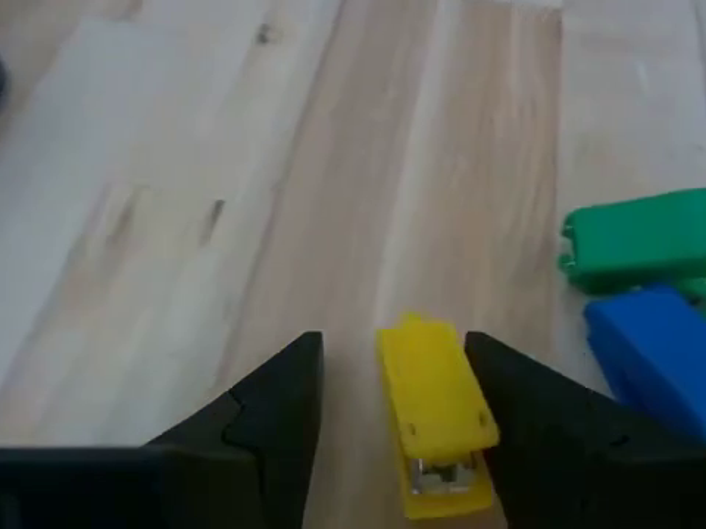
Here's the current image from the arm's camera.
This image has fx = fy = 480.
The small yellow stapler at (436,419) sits 2.7 cm from the gripper's fingertips.
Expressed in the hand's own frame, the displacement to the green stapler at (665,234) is 5.8 cm to the right, 2.7 cm up and 0.3 cm forward.
